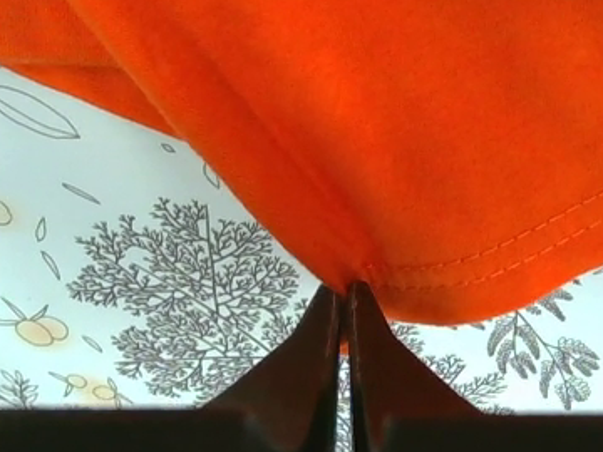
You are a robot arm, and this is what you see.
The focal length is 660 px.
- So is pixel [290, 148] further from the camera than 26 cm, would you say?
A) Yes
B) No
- B
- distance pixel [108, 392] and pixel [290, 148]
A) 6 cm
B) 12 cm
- B
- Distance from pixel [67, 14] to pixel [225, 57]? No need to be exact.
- 3 cm
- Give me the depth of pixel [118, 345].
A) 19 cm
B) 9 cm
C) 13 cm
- A
